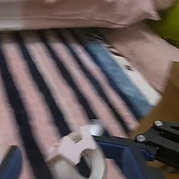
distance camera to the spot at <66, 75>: 451 millimeters
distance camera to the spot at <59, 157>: 122 millimeters
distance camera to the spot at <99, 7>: 565 millimeters
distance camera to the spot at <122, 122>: 416 millimeters
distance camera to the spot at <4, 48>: 430 millimeters
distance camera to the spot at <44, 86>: 389 millimeters
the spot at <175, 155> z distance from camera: 145 millimeters
